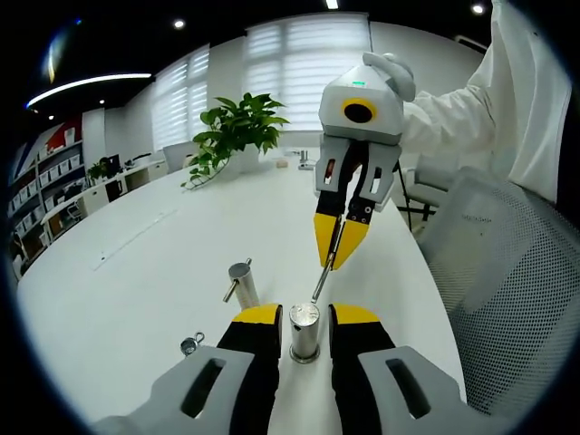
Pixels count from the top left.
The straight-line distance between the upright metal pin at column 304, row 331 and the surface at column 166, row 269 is 24.1 centimetres.
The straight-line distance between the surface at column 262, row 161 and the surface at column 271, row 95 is 164.9 centimetres.
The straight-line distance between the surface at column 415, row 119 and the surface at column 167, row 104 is 404.3 centimetres.
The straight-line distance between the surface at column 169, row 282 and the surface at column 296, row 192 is 40.0 centimetres.
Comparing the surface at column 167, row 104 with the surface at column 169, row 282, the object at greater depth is the surface at column 167, row 104.
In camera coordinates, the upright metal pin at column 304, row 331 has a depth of 11.1 centimetres.
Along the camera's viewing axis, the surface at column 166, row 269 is 23.2 centimetres out.
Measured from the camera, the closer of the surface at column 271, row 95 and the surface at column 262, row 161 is the surface at column 262, row 161.
